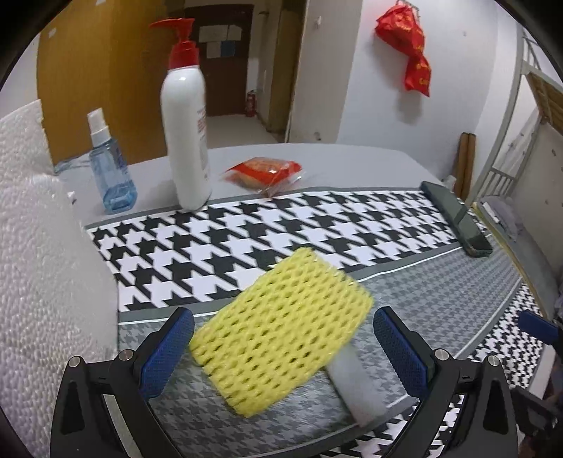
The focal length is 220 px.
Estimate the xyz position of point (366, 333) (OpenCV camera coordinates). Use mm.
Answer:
(62, 65, 143)

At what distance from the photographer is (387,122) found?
3.652 ft

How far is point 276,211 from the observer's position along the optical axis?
0.23m

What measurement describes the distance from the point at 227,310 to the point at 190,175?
0.430 ft

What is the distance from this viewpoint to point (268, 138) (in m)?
2.34

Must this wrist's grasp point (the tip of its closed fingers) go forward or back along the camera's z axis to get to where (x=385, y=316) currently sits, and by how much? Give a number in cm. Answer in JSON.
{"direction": "back", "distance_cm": 3.5}

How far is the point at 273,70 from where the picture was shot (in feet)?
6.27

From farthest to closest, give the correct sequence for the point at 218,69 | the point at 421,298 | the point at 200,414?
the point at 218,69 → the point at 421,298 → the point at 200,414

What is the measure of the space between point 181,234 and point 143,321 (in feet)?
0.30

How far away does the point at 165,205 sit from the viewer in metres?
0.22

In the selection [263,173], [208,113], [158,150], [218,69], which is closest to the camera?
[263,173]

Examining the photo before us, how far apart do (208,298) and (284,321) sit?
6.2cm

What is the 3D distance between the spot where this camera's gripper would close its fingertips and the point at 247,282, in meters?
0.04

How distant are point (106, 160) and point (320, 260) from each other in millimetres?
243

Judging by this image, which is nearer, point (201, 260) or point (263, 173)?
point (201, 260)

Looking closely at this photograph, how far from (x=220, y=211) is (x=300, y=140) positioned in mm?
1677

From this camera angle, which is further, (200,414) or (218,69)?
(218,69)

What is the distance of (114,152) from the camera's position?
16.7cm

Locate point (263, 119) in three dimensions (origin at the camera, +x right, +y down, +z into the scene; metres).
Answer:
(-0.286, -1.764, 2.677)

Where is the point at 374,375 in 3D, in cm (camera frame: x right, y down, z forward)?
(6.3, 8.9, 12.0)

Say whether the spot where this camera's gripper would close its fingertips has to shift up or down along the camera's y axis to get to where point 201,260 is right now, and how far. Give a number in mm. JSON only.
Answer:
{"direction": "up", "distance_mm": 21}

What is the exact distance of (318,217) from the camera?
0.23 metres

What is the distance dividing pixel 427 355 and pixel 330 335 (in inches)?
2.50

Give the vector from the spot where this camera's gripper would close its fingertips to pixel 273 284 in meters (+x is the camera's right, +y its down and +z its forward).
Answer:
(-0.006, -0.009, 0.011)

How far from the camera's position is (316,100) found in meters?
1.26

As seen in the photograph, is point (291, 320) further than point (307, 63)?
No

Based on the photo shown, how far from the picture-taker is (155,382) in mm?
61
